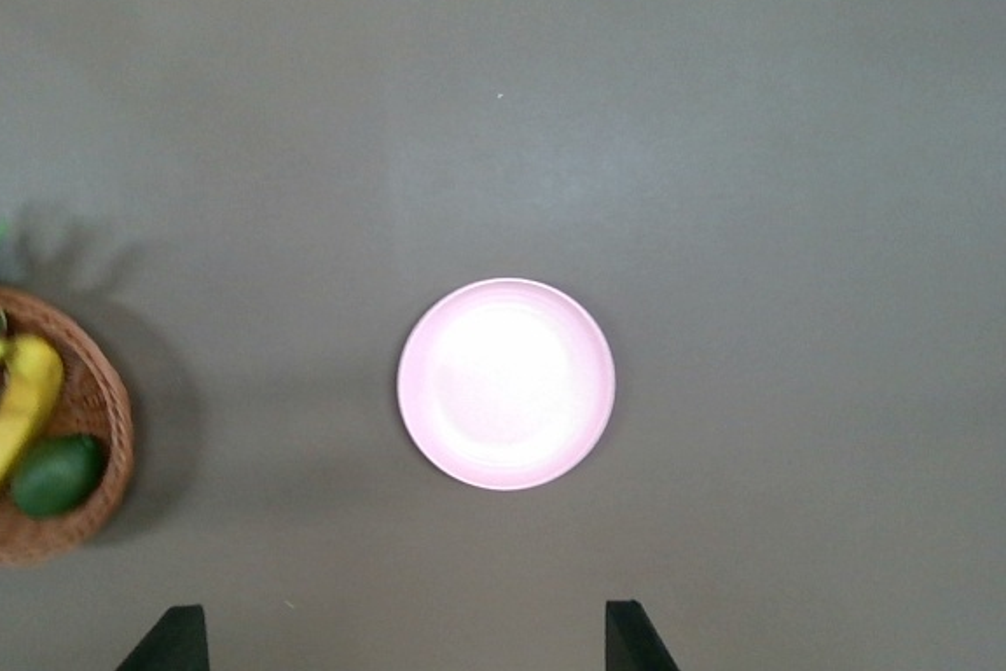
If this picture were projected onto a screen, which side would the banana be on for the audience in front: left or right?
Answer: left
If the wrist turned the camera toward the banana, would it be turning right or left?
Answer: left
